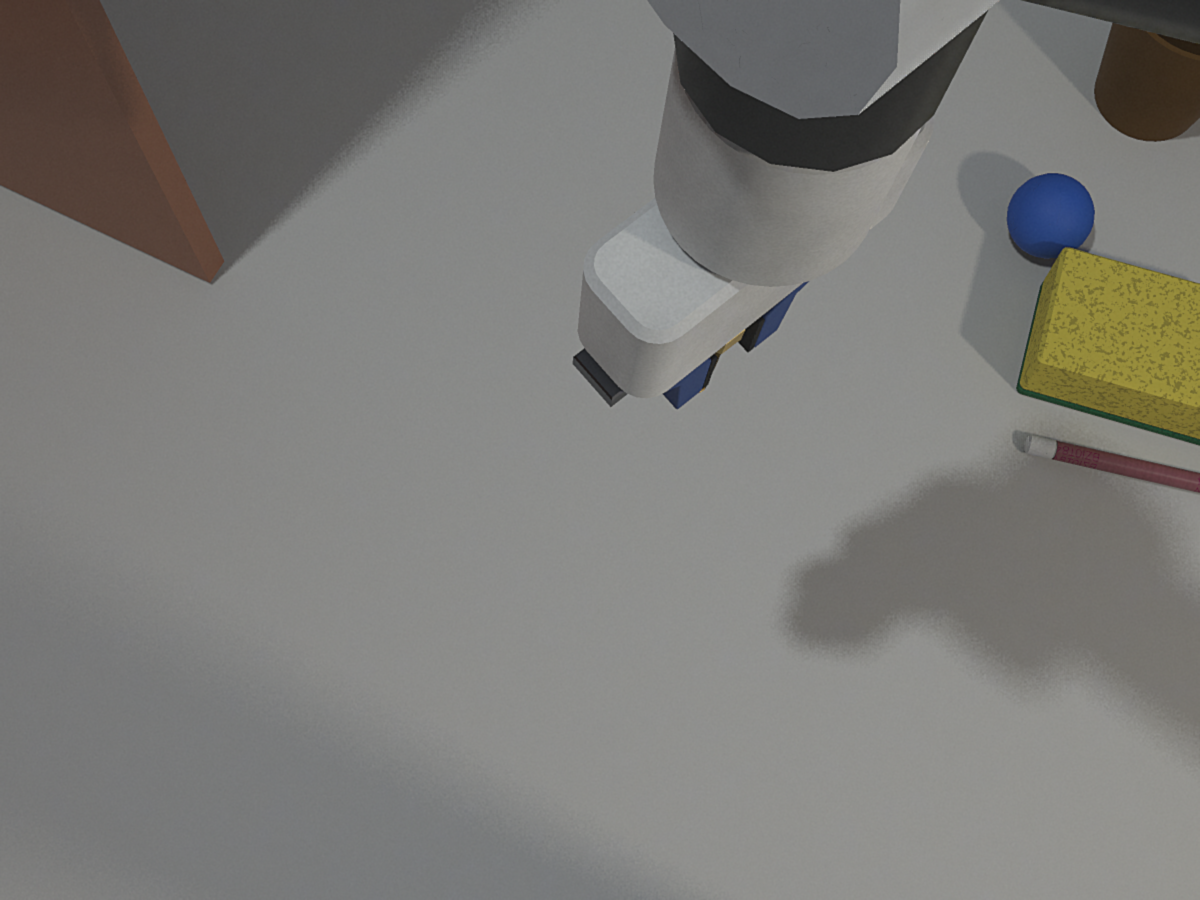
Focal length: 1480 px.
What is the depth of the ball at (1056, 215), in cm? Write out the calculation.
Actual span ≈ 4.2 cm
Endpoints: (1007, 215), (1094, 215)
Span in the image = 1094 − 1007 = 87 px
Distance from the camera = focal length × actual span / span in the image = 1480 × 4.2 / 87 = 71.4 cm
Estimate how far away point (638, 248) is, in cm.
32.3
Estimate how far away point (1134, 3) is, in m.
0.170
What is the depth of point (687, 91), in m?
0.270
